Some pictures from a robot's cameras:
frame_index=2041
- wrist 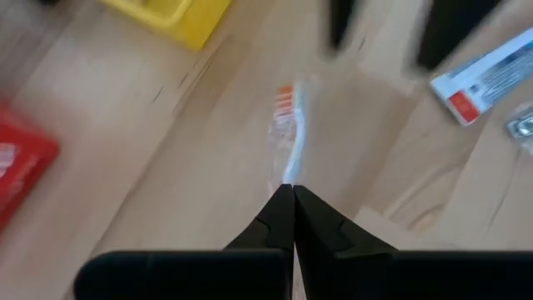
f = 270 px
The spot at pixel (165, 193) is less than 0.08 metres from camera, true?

No.

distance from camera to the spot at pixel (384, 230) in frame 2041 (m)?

Approximately 0.173 metres.

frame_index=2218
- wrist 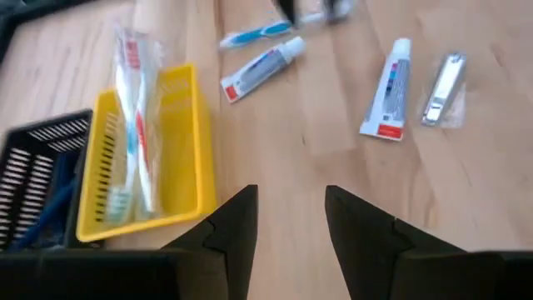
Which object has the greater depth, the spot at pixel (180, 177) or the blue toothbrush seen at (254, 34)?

The blue toothbrush seen at (254, 34).

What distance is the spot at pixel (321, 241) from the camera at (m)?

Approximately 0.228 metres.

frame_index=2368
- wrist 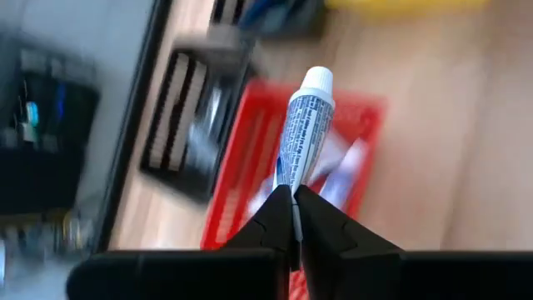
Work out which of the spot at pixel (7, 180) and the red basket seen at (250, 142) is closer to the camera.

The red basket seen at (250, 142).

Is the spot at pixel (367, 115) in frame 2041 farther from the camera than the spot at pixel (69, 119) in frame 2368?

No.

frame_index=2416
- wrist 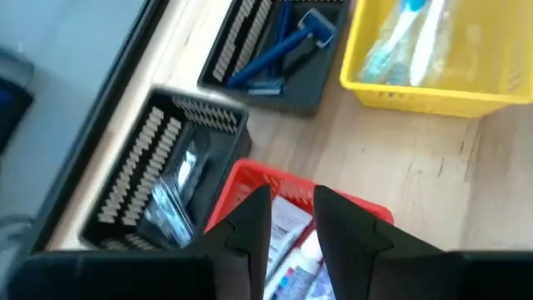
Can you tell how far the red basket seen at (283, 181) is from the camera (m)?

Approximately 0.194 metres.

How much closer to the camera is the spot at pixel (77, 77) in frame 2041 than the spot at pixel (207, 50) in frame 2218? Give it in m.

0.151 metres.

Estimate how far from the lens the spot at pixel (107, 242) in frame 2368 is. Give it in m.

Approximately 0.394 metres.

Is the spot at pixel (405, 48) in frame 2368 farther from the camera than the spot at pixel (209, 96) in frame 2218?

No.

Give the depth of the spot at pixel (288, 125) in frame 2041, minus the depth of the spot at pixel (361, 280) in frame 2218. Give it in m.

0.108 metres.

